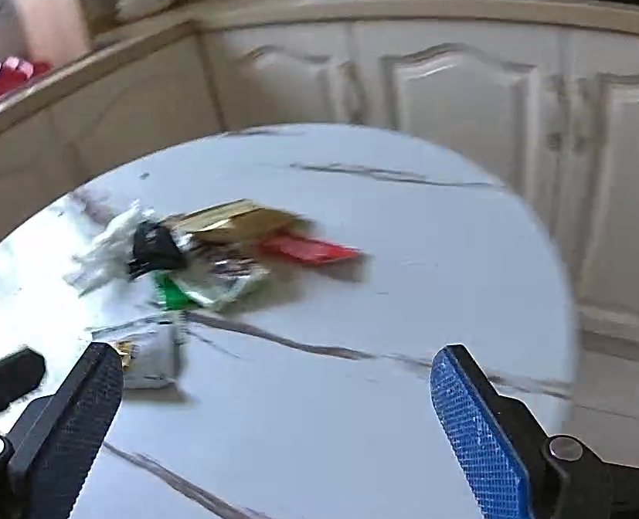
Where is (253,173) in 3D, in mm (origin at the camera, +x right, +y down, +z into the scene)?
(-64, -84, 457)

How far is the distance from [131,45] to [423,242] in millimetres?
755

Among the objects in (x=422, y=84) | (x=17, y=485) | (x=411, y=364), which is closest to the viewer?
(x=17, y=485)

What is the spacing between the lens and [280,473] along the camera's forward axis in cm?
21.3

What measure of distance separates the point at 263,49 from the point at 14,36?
722 millimetres

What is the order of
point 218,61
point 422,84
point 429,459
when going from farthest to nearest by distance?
point 218,61
point 422,84
point 429,459

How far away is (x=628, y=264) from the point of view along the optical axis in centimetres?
77.1

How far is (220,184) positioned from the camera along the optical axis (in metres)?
0.45

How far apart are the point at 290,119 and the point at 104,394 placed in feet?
3.05

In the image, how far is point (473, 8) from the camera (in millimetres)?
638

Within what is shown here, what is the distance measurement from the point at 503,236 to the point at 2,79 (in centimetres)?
91.7

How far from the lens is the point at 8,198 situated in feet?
2.20

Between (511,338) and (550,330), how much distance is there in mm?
24

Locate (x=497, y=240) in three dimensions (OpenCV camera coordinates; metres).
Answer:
(0.124, -0.012, 0.318)

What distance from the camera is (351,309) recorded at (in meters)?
0.29

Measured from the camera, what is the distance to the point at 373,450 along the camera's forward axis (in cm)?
21.5

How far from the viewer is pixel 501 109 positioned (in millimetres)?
730

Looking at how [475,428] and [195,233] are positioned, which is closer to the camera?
[475,428]

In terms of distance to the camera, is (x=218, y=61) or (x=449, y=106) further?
(x=218, y=61)

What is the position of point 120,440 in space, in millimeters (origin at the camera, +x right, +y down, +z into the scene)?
(-110, 105, 240)

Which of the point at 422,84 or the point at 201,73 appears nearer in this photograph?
the point at 422,84

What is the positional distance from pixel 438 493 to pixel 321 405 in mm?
78

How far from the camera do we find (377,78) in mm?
812
